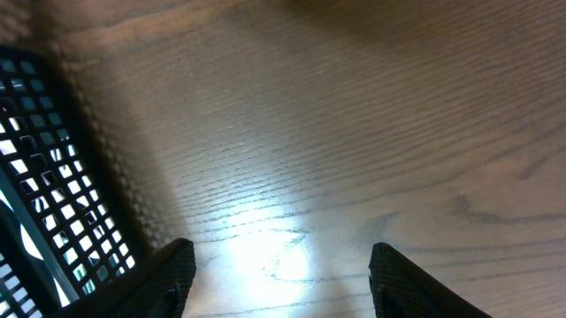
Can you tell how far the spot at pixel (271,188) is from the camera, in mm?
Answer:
235 mm.
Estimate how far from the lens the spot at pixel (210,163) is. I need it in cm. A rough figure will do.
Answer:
It's about 23 cm away.
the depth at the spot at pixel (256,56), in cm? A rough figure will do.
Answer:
21 cm or so.
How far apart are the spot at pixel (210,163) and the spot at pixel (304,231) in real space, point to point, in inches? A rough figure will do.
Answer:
4 in
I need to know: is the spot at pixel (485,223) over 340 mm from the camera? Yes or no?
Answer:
No.
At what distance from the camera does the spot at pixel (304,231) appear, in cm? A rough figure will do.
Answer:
About 24 cm from the camera.
